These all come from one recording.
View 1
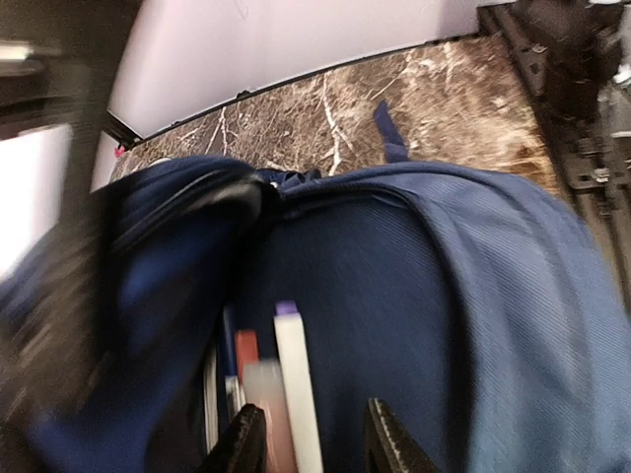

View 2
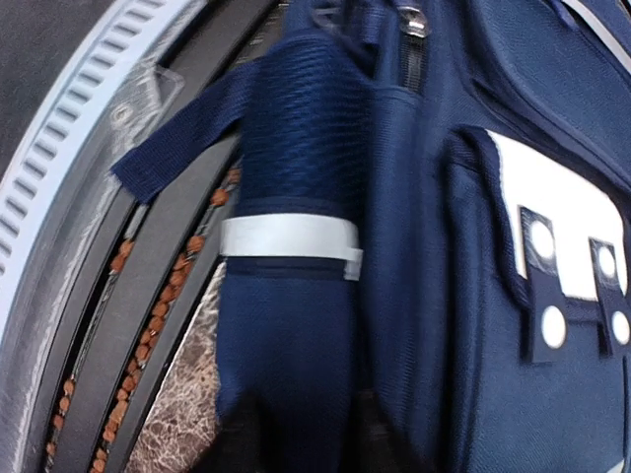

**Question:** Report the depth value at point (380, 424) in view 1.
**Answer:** approximately 2.9 inches

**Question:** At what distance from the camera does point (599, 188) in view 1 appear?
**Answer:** approximately 8.7 inches

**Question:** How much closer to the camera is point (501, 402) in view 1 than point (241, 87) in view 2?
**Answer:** 2.1 inches

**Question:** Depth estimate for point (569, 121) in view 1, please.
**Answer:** approximately 9.5 inches

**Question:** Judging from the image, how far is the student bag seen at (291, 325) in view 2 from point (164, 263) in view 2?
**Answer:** approximately 3.3 inches

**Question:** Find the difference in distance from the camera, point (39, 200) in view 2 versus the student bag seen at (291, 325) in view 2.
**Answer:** approximately 1.8 inches

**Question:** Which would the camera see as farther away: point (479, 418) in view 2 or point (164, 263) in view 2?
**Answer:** point (164, 263) in view 2

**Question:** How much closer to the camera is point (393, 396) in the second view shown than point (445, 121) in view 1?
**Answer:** 8.9 inches

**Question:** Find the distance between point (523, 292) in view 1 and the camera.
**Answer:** approximately 3.8 inches

